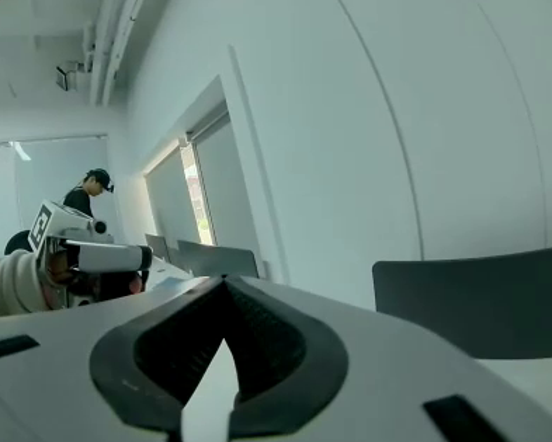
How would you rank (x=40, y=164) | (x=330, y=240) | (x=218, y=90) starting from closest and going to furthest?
(x=330, y=240), (x=218, y=90), (x=40, y=164)

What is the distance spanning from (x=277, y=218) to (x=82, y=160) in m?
2.68

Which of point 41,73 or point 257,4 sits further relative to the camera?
point 41,73

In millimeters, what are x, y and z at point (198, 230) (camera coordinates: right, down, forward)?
(-591, 92, 1585)

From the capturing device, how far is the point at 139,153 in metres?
1.91

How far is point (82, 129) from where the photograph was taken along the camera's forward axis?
176.9 centimetres

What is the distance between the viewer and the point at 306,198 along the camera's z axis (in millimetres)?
710

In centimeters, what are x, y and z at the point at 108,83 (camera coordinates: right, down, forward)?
(-188.0, -153.2, 157.7)

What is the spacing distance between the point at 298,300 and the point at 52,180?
3.06 metres

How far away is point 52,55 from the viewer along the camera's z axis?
1199 mm

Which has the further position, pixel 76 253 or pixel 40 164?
pixel 40 164

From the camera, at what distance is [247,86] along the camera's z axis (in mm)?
729

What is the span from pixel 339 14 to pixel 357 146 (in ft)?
1.31

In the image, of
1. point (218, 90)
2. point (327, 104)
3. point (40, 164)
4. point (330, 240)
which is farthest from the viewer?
point (40, 164)

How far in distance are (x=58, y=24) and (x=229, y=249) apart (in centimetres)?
309.7

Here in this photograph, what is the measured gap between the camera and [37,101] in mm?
1261

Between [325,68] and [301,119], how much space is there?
0.18 metres

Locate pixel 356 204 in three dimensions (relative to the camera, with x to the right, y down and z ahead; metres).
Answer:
(0.227, -0.042, 0.607)

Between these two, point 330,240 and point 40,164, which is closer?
point 330,240

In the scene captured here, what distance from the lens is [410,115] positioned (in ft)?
1.48

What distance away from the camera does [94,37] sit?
3.758 ft

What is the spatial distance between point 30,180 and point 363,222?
10.487 ft

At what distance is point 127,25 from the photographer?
97.7 cm
